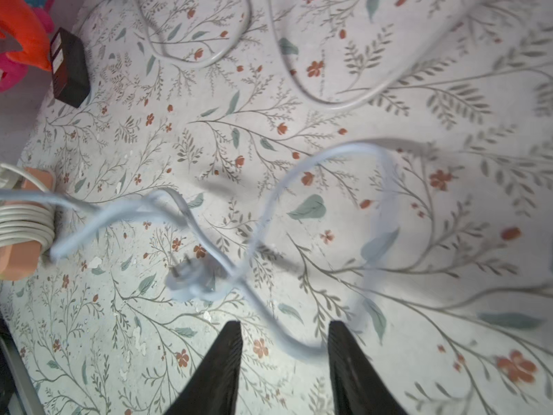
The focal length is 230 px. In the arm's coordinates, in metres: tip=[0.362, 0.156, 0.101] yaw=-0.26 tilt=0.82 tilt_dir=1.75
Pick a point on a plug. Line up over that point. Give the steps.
Plug: pixel (189, 278)
Spot straight below the gripper: (335, 305)
Error right in the image ≈ -0.136 m
Error up in the image ≈ 0.016 m
Image right, in the arm's axes = (cos(yaw), sin(yaw)) = (cos(-0.26), sin(-0.26)) = (0.966, -0.257)
Image up, in the arm's axes = (-sin(yaw), cos(yaw)) = (0.257, 0.966)
Move = error right * image right + error up * image up = -0.136 * (0.966, -0.257) + 0.016 * (0.257, 0.966) = (-0.127, 0.050) m
New position = tip + move = (0.362, 0.156) + (-0.127, 0.050) = (0.235, 0.206) m
Distance to move = sqrt((-0.127)^2 + 0.050^2) = 0.136 m
Already lined up (within 0.02 m)? 0.136 >= 0.02, so no
